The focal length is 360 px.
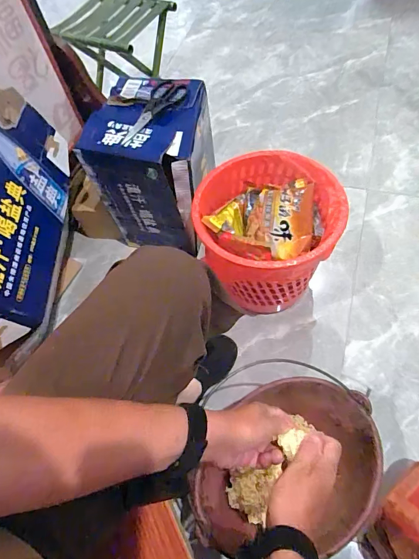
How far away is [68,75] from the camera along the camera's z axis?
0.884 meters

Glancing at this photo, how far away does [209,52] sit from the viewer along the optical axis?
148.5 cm

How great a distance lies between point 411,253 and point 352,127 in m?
0.508

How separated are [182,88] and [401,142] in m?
0.721

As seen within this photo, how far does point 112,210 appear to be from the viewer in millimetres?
842

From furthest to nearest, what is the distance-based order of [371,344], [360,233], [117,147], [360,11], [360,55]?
[360,11] > [360,55] > [360,233] > [371,344] > [117,147]

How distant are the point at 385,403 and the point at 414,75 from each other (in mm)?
1192

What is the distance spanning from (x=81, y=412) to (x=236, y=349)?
52.2cm

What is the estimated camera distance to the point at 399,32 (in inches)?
55.49

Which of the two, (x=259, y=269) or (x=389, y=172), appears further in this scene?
(x=389, y=172)

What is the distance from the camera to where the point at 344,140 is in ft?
3.674

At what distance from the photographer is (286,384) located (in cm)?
58.8

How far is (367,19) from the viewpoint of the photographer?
148.7 cm

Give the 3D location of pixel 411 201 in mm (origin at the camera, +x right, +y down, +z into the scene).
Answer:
(541, -208, 964)

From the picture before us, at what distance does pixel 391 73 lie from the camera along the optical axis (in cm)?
131.1

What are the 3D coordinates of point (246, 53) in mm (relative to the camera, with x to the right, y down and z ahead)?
(149, -904, 1444)

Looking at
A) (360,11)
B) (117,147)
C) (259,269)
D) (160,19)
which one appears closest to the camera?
(259,269)

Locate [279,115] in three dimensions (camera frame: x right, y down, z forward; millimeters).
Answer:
(238, -559, 1232)

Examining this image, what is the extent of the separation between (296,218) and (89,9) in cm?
106.1

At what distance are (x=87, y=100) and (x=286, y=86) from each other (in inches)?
29.33

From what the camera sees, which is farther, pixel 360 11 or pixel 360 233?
pixel 360 11

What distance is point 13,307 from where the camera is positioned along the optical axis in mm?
637

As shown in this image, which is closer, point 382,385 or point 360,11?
point 382,385
